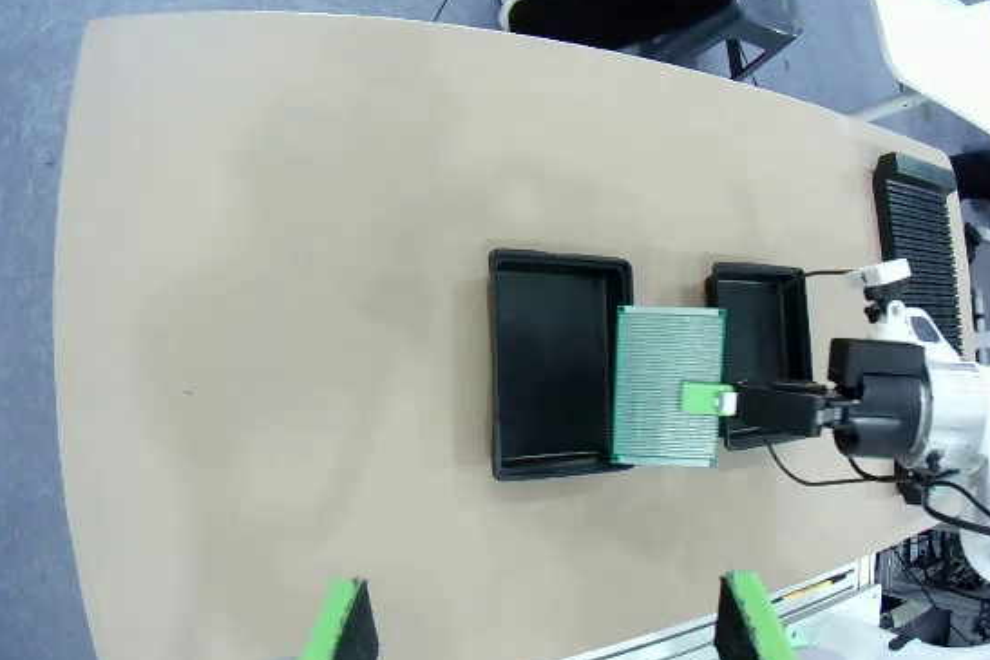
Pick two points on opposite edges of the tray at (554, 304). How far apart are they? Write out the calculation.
True size ≈ 18.9 cm
Edges: (560, 256), (564, 477)
Size in pixels = √((564 - 560)² + (477 - 256)²) = 221 px
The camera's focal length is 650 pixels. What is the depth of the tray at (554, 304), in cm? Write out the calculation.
Depth = focal length · true size / size in pixels = 650 · 18.9 / 221 = 55.6 cm
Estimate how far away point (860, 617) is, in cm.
96.5
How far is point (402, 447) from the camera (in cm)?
52.1
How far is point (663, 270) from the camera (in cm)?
63.4
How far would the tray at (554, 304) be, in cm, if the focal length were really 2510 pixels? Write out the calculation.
Depth = focal length · true size / size in pixels = 2510 · 18.9 / 221 = 214.7 cm
